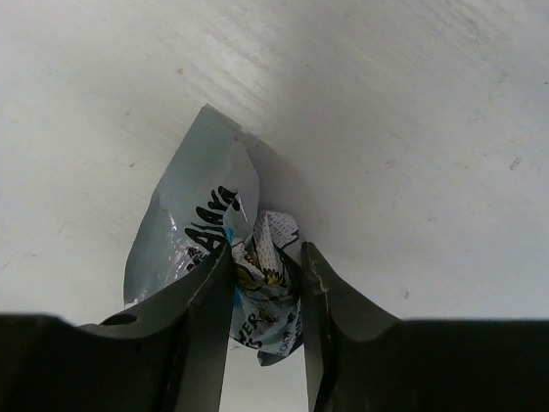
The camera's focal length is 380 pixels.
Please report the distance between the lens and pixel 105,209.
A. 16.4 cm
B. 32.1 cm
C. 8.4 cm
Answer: A
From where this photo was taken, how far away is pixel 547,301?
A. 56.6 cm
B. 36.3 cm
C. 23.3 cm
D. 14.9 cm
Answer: D
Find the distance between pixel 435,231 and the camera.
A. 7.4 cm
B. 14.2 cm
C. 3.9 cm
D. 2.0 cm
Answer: B
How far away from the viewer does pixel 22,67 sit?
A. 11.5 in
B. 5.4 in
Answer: B
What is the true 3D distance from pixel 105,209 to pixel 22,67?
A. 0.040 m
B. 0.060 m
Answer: B
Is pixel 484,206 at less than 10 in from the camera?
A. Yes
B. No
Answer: A
